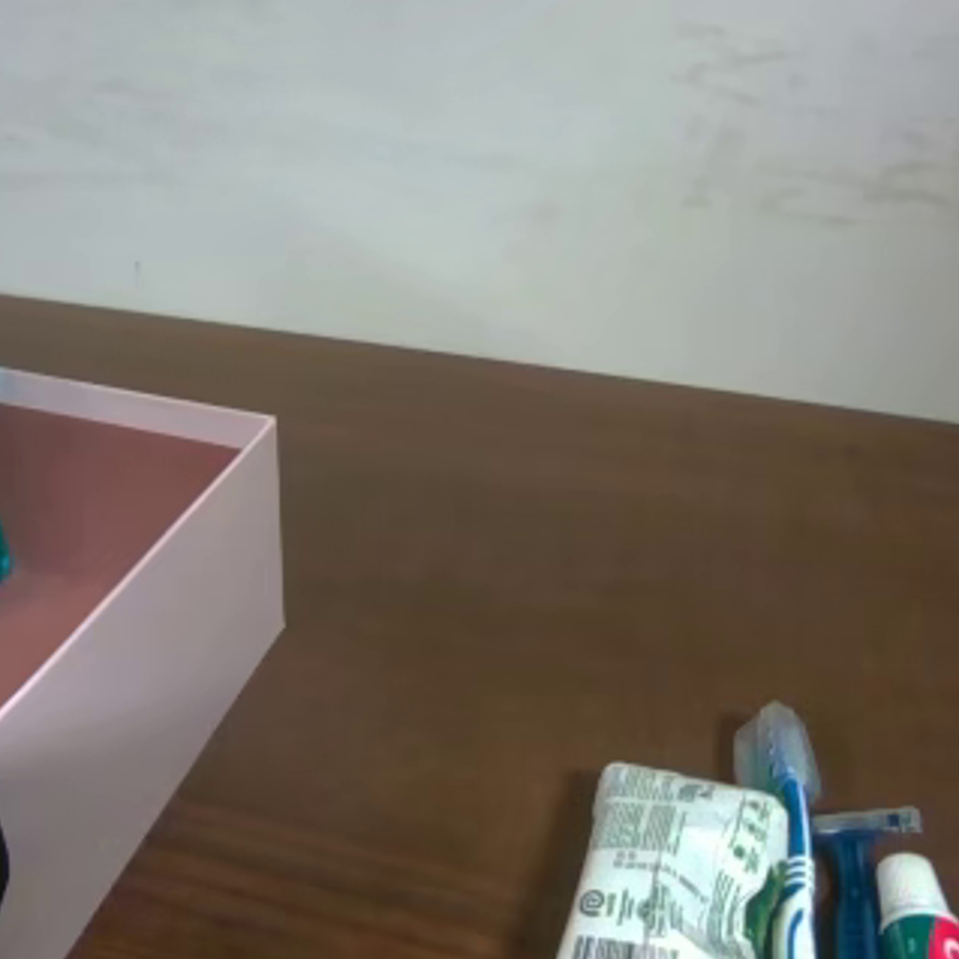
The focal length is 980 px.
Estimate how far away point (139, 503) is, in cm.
36.0
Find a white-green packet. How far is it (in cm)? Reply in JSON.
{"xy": [689, 831], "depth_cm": 26.6}
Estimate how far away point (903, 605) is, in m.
0.428
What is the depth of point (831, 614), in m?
0.420
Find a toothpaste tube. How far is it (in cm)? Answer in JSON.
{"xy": [921, 936], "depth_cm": 25.6}
